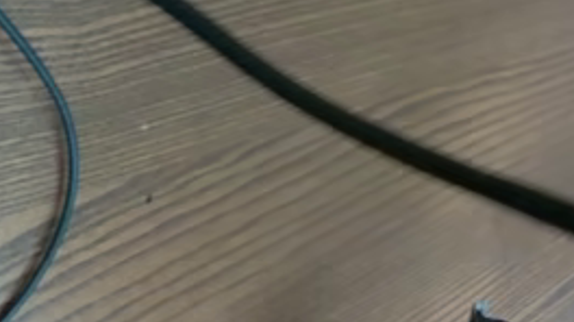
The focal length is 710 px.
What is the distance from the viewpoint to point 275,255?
39.3cm

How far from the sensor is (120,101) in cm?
29.9

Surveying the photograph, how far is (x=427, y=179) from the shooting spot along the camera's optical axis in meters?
0.49

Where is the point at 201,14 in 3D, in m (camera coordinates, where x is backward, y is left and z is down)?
(-0.322, 0.039, -0.068)

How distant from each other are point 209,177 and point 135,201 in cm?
4.4

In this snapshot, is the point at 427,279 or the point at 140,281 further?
the point at 427,279

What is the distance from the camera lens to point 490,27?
507 mm

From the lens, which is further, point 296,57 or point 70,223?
point 296,57

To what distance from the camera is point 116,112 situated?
299 millimetres

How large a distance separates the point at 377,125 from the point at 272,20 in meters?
0.11

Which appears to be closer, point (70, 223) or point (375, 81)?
point (70, 223)

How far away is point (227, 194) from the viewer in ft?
1.17

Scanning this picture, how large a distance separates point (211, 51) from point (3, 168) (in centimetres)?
11.5

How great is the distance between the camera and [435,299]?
0.52 metres

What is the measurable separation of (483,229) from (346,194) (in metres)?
0.16

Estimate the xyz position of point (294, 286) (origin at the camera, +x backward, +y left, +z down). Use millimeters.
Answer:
(-411, -2, 69)

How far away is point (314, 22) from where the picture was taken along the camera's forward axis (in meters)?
0.38

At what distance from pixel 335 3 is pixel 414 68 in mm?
85

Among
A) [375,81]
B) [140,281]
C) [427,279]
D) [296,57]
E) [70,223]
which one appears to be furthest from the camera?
[427,279]

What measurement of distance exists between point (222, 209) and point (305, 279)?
0.08 meters

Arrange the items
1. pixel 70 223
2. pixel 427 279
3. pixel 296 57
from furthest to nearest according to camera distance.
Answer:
1. pixel 427 279
2. pixel 296 57
3. pixel 70 223

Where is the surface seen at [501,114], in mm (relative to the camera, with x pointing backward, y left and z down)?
(-540, -146, -35)

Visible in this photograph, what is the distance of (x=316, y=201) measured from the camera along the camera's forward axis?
0.41 m
